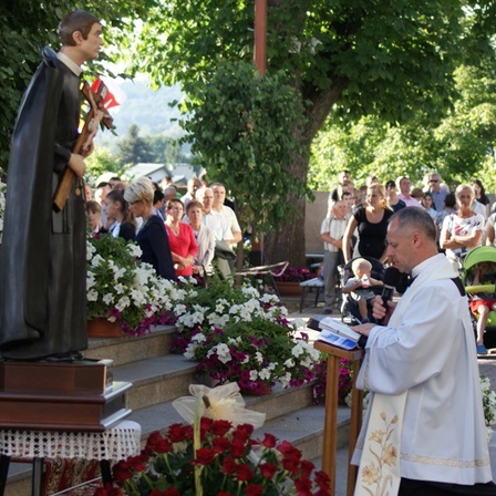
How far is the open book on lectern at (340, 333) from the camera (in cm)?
688.7
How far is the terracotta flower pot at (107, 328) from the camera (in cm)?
936.7
